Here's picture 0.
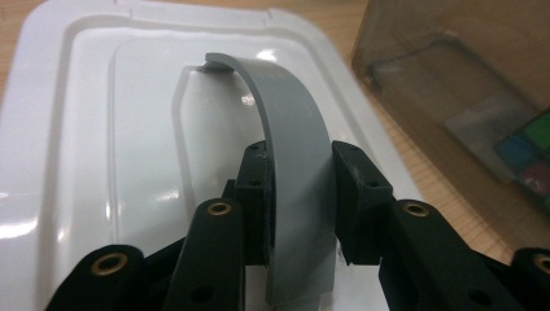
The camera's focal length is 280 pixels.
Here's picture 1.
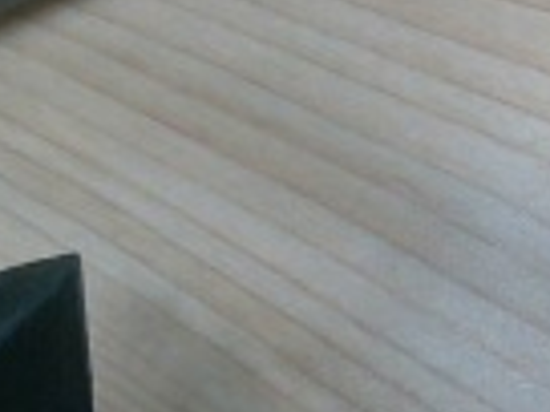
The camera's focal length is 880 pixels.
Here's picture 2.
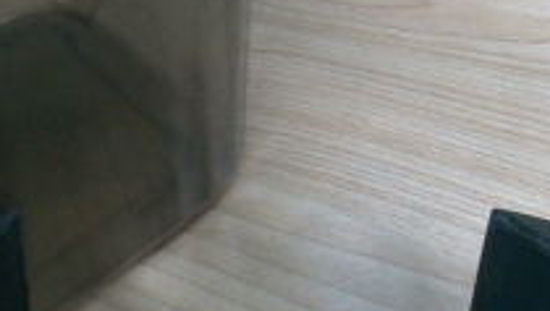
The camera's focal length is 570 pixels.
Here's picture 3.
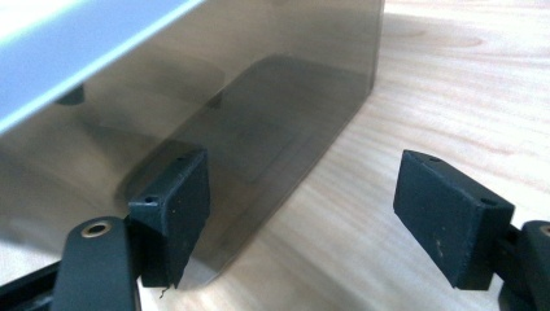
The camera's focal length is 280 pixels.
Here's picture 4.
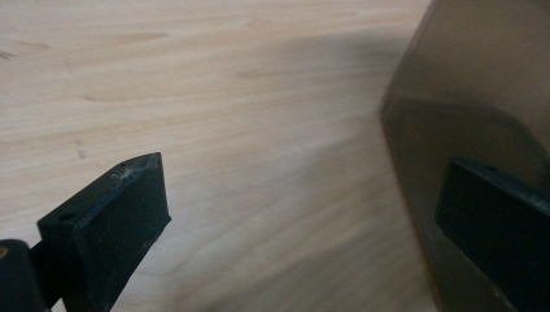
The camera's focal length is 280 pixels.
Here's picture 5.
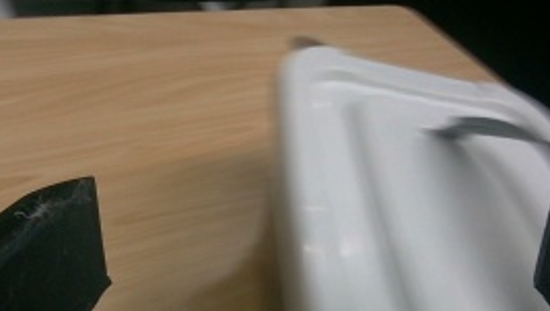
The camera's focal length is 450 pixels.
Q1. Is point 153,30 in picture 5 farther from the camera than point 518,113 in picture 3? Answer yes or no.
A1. yes

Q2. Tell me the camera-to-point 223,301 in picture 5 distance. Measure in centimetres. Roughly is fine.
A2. 27 cm

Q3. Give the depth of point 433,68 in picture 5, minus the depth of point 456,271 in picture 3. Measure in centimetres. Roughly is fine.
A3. 49 cm

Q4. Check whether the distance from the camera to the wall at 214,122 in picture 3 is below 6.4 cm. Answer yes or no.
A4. no

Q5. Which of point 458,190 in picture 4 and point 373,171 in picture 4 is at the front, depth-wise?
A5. point 458,190 in picture 4

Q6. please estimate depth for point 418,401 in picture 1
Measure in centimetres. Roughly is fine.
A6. 10 cm

